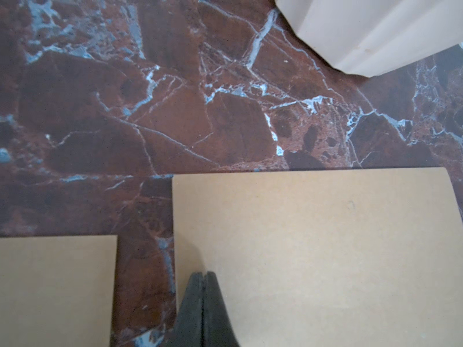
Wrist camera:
The gap from the gripper tips to the paper at (335, 253) is around 86 mm.
